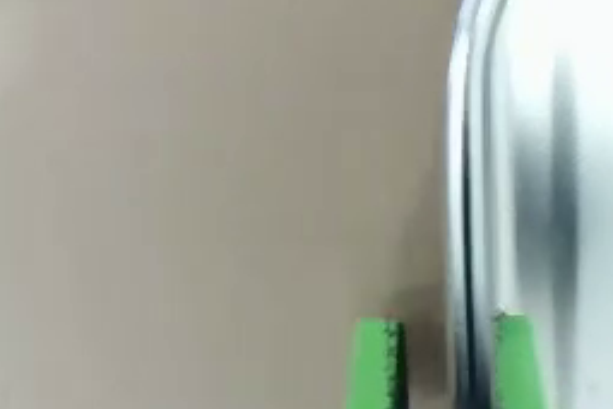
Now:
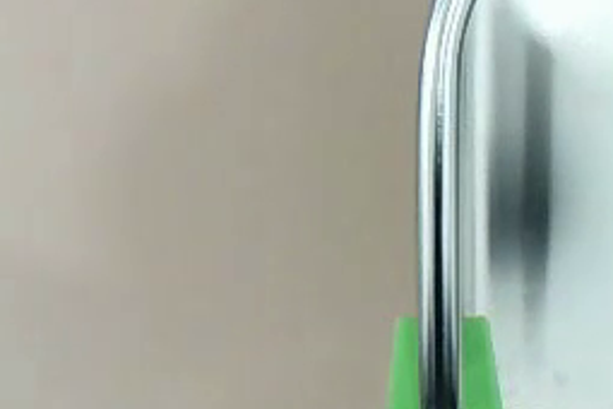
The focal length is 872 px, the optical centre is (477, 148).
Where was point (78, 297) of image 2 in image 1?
out of view
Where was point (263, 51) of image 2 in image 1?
[374, 247]
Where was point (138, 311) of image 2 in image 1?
out of view
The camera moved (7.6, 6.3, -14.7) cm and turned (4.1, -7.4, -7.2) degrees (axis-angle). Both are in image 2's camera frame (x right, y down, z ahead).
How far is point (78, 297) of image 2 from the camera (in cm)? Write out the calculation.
Same point in image 1: out of view, so can't triangulate
Depth by eye ≈ 33.3 cm
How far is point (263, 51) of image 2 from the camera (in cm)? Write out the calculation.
Same point in image 1: (374, 247)
Lens distortion: small
With the camera's turn undone = (374, 247) rotated by (-4.1, 7.4, 7.2) degrees = (471, 303)
Disparity in y = 303 − 51 = 252 px
Pixels from centre = 303 − 148 = 155 px
Depth = (focal length × move down − pixels from centre × move ahead) ÷ disparity = (872 × 6.3 − 155 × (-14.7)) ÷ 252 = (5493.6 − (-2278.5)) ÷ 252 = 7772.1 ÷ 252 = 30.8 cm
